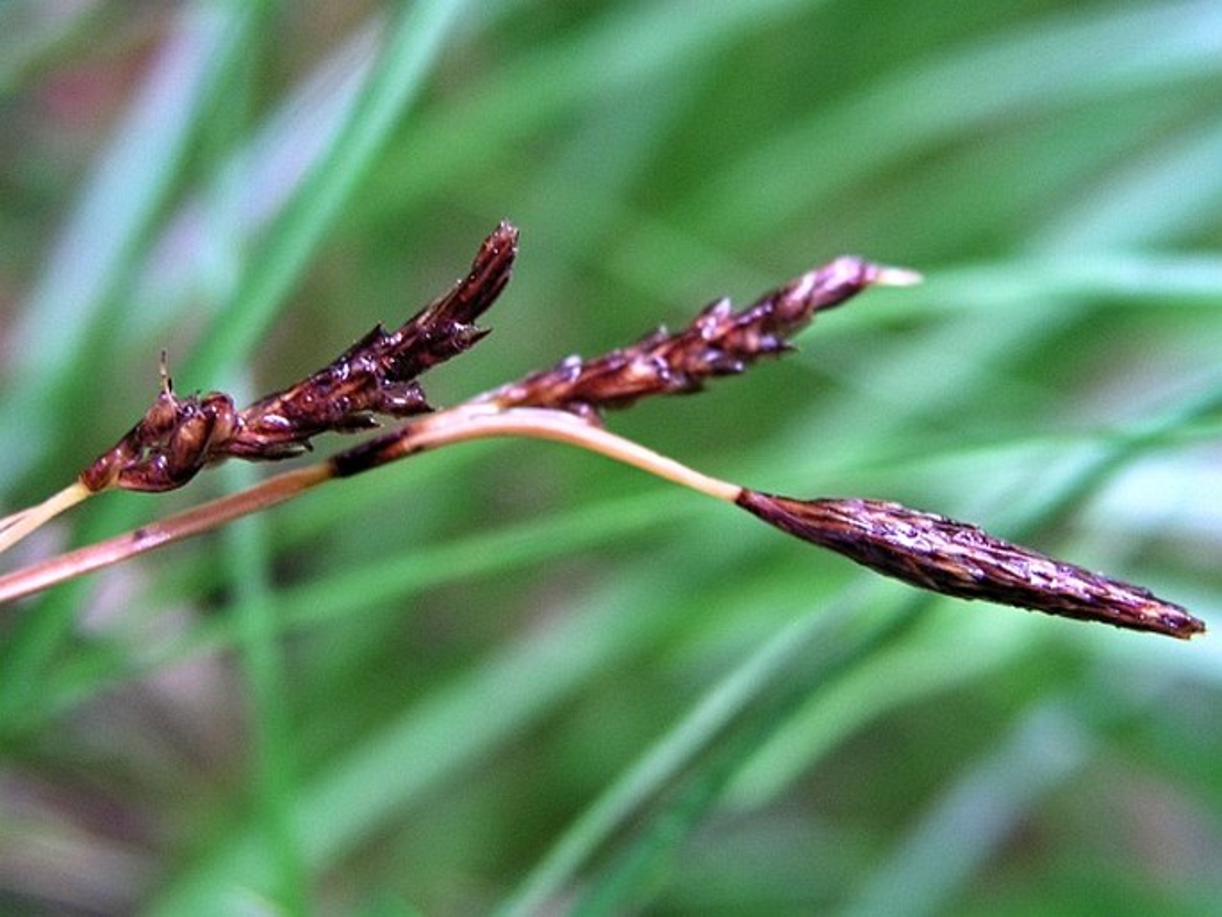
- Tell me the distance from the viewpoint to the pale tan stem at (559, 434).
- 7.4 cm
